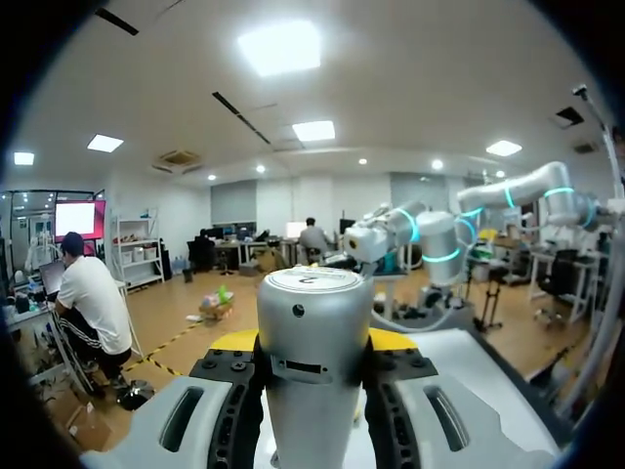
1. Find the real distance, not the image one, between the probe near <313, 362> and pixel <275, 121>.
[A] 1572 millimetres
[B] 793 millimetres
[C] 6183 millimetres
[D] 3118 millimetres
D
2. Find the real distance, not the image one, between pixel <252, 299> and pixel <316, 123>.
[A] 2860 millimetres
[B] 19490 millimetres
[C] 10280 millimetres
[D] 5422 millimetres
A
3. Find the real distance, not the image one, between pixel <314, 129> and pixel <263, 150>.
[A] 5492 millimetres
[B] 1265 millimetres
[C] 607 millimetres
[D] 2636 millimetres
B
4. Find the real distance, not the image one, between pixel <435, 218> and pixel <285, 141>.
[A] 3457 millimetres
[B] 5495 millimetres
A
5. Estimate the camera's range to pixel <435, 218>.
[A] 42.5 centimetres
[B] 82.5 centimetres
A
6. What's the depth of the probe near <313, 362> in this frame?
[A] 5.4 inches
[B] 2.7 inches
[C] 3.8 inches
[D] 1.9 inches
B
